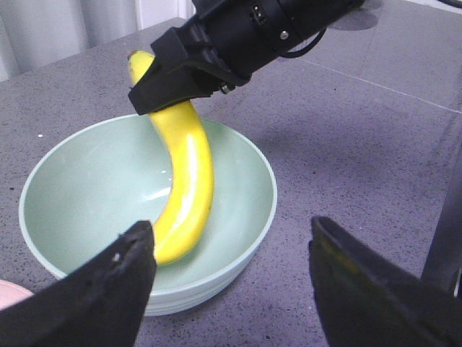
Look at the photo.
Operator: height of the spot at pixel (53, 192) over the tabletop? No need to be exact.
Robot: ~3 in
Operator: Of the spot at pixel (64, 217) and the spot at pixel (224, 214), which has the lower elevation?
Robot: the spot at pixel (224, 214)
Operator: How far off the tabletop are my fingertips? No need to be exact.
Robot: ~8 in
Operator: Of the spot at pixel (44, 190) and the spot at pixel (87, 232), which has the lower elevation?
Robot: the spot at pixel (87, 232)
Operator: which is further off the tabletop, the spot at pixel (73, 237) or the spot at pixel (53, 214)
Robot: the spot at pixel (53, 214)
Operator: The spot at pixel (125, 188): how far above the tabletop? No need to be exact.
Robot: ~1 in
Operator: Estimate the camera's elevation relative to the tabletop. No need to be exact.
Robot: ~12 in
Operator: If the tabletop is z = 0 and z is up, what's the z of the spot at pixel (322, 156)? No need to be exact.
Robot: ~0 in
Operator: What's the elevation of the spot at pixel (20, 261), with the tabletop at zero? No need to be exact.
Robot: ~0 in
